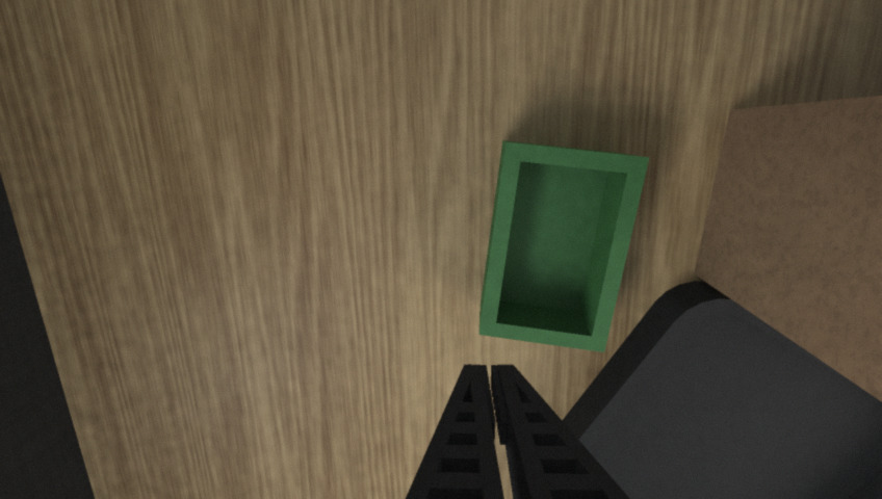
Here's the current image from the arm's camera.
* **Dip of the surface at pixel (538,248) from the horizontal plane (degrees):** 0
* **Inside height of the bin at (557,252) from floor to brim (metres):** 0.031
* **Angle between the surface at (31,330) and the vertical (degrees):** 0
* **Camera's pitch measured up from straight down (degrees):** 16
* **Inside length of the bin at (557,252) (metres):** 0.082
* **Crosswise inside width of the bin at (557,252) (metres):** 0.048
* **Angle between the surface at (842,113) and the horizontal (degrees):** 90
